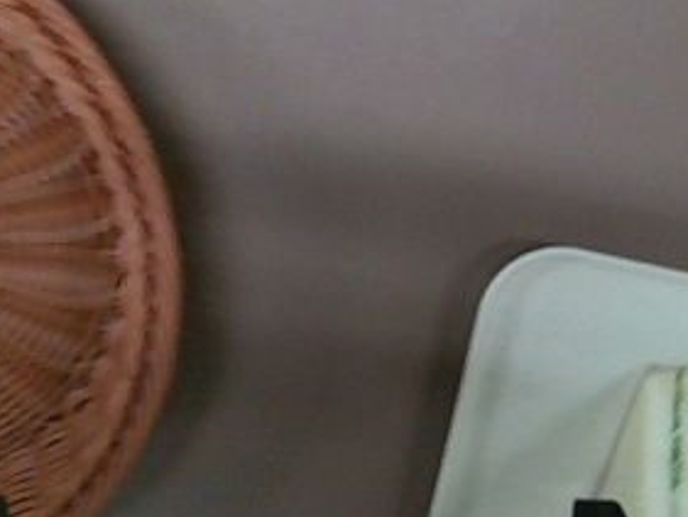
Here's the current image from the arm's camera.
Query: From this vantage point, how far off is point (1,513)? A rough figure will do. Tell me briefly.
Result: Point (1,513) lies at roughly 147 millimetres from the camera.
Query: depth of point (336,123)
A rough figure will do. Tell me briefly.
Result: The z-distance from the camera to point (336,123) is 401 millimetres.
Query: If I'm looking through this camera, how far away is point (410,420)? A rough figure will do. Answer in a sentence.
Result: In this image, the depth of point (410,420) is roughly 429 millimetres.
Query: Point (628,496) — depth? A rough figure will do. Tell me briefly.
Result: The range from the camera to point (628,496) is 393 millimetres.
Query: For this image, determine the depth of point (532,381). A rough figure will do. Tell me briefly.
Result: The camera depth at point (532,381) is 417 millimetres.
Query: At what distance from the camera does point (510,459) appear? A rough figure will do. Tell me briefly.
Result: In camera coordinates, point (510,459) has a depth of 427 millimetres.
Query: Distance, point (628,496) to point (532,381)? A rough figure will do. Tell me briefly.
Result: The 3D distance between point (628,496) and point (532,381) comes to 61 millimetres.
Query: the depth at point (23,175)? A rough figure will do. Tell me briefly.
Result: Point (23,175) sits 403 millimetres from the camera.
